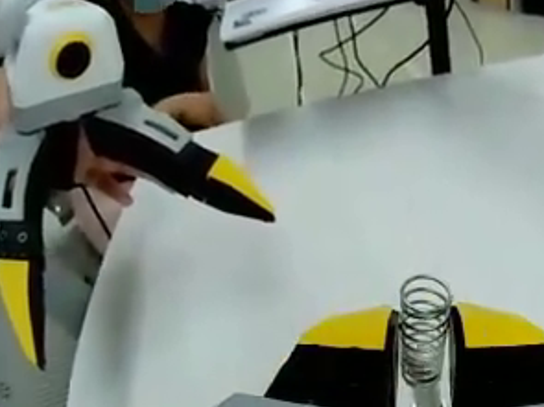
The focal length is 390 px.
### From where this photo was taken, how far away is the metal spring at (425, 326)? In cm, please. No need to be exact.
About 11 centimetres from the camera.

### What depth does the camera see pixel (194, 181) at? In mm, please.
That's 227 millimetres.

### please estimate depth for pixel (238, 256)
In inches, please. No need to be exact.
Estimated at 12 inches.

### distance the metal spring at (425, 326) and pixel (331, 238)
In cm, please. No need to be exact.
Close to 17 centimetres.

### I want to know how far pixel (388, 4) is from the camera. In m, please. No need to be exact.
Roughly 0.35 metres.

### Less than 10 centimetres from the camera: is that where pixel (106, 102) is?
No.

